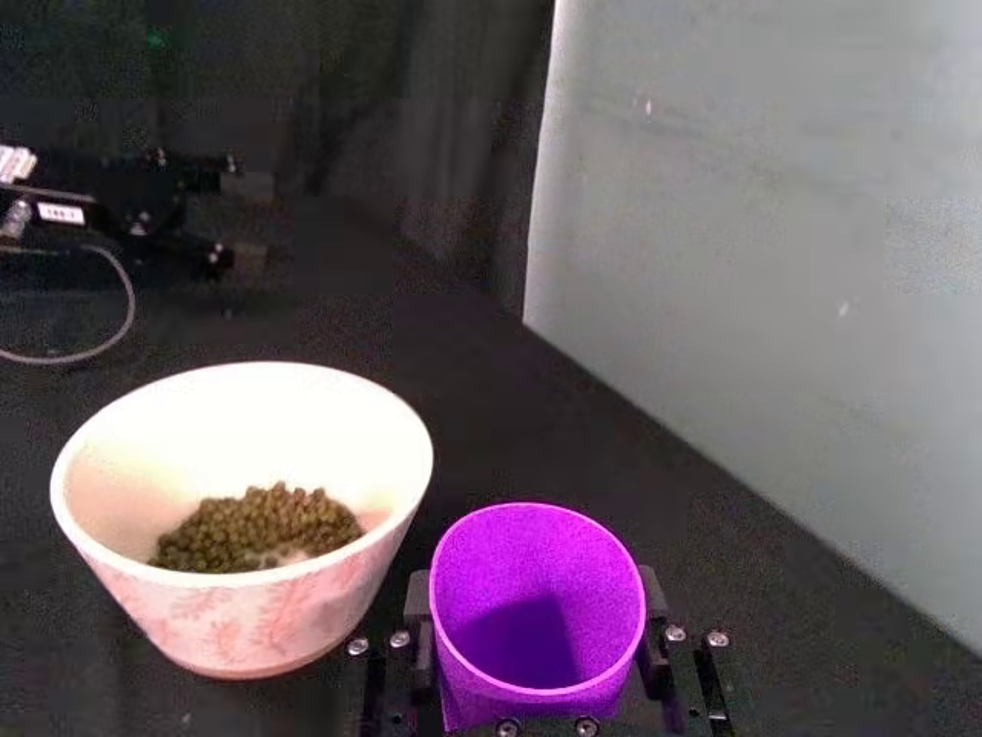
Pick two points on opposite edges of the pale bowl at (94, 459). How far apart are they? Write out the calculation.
Real size: about 12.9 cm
Edges: (125, 610), (378, 384)
Size in the image = sqrt((378 - 125)^2 + (610 - 384)^2) = 339 px
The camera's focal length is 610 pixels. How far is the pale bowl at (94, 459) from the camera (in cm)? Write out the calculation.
Distance = focal length * real size / size in the image = 610 * 12.9 / 339 = 23.2 cm
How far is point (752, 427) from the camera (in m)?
0.713
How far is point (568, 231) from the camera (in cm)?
91.6
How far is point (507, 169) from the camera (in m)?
0.839
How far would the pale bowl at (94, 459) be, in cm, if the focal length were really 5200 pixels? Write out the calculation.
Distance = focal length * real size / size in the image = 5200 * 12.9 / 339 = 197.9 cm
